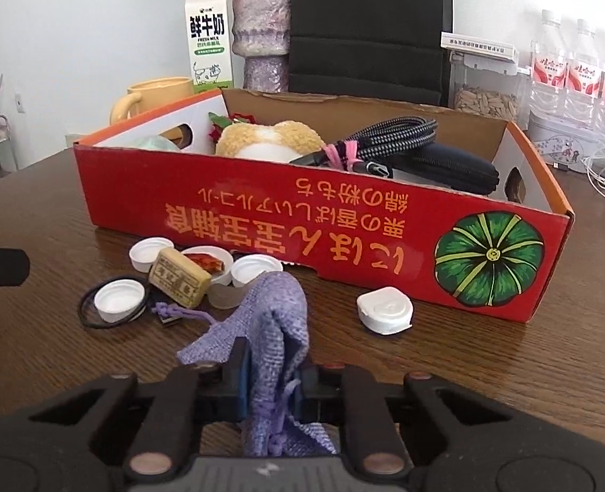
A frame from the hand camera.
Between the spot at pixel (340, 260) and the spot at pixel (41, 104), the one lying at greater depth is the spot at pixel (41, 104).
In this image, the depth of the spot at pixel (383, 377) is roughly 17.5 cm.
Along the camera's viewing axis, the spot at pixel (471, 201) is 17.9 cm out.
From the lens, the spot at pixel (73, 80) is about 105.7 cm away.
